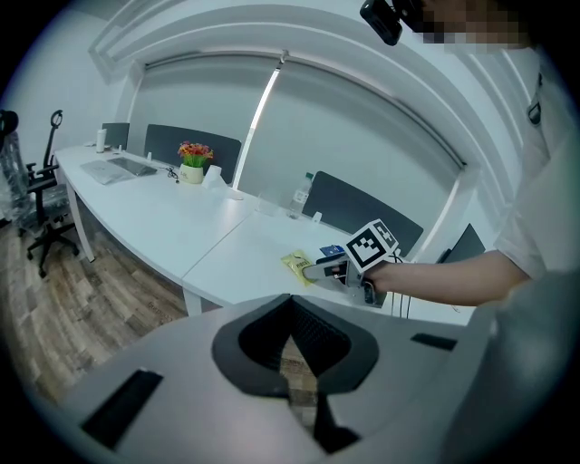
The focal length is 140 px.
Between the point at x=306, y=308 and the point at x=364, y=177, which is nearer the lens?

the point at x=306, y=308

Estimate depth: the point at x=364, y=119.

roughly 28.2 inches

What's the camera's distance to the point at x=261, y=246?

roughly 14.0 inches

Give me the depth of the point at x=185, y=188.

roughly 18.7 inches

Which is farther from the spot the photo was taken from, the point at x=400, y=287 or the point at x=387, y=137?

the point at x=387, y=137

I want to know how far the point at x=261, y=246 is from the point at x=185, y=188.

roughly 17.1 inches

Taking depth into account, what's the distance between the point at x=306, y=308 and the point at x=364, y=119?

roughly 44.8 inches

